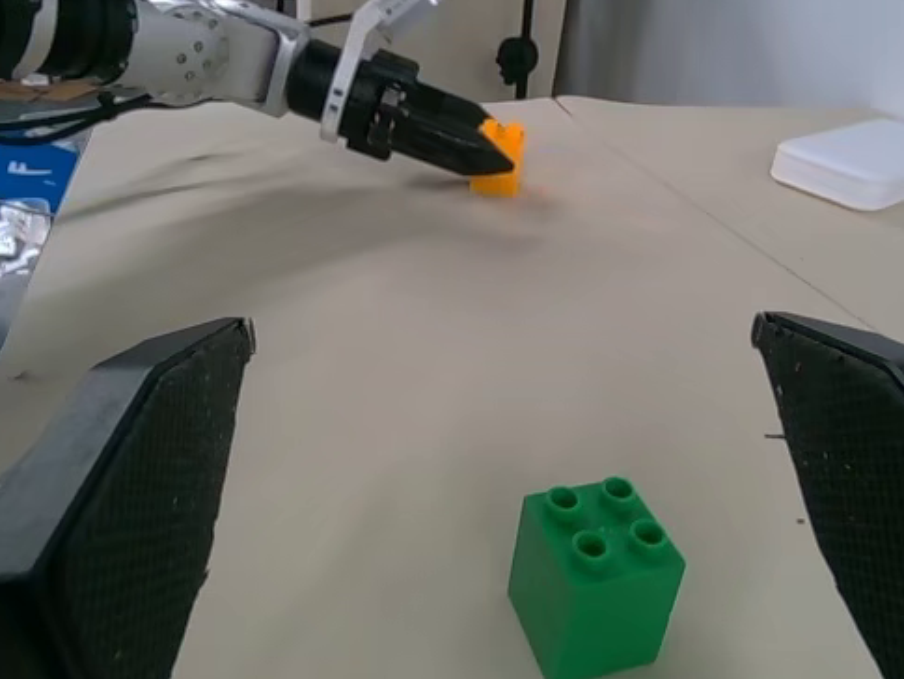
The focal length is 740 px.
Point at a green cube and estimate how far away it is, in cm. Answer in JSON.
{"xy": [597, 581], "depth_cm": 16.8}
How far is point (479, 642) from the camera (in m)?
0.196
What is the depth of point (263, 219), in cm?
41.2
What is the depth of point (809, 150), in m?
0.536
